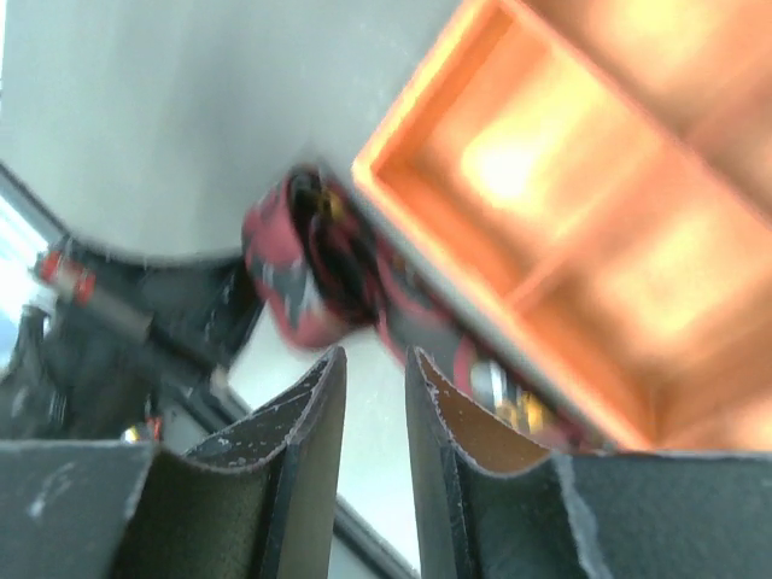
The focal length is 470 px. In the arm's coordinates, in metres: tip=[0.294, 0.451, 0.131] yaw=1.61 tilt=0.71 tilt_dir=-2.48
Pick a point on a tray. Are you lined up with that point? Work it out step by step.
Tray: at (572, 153)
Spot straight below the gripper: (474, 271)
Error right in the image ≈ 0.042 m
Error up in the image ≈ 0.059 m
Image right, in the arm's axes = (cos(yaw), sin(yaw)) = (cos(1.61), sin(1.61)) = (-0.039, 0.999)
Image up, in the arm's axes = (-sin(yaw), cos(yaw)) = (-0.999, -0.039)
Move = error right × image right + error up × image up = 0.042 × (-0.039, 0.999) + 0.059 × (-0.999, -0.039) = (-0.061, 0.040) m
New position = tip + move = (0.294, 0.451) + (-0.061, 0.040) = (0.233, 0.491) m
Distance to move = √((-0.061)² + 0.040²) = 0.073 m
Lined up (within 0.02 m)? 0.073 ≥ 0.02, so no
